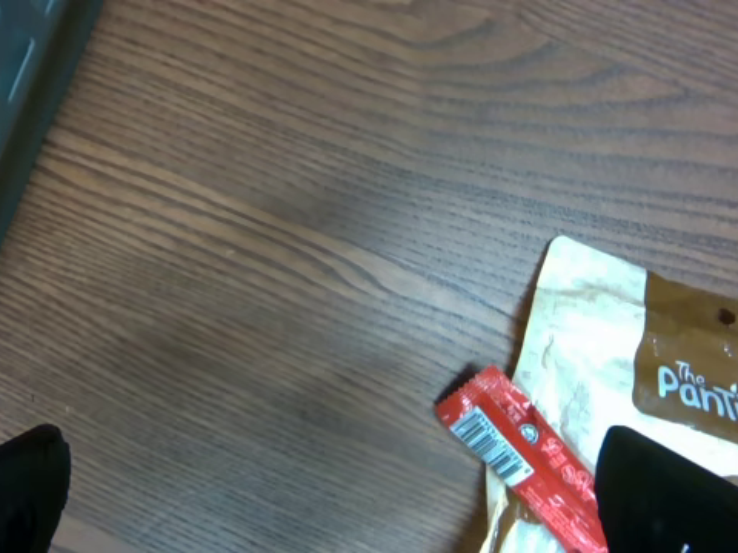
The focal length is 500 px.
Question: Suppose the red stick packet located at 489,415 stays put and the brown snack pouch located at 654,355 is blown away from it. Would the brown snack pouch drift to the right in the photo? Return JSON.
Answer: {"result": "yes"}

Question: To tow the brown snack pouch toward the nearer side edge of the picture, do you pull it left? Return JSON.
Answer: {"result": "no"}

Question: Which side, right or left, should the arm veer to deliberately nudge the red stick packet located at 489,415? Return JSON.
Answer: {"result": "right"}

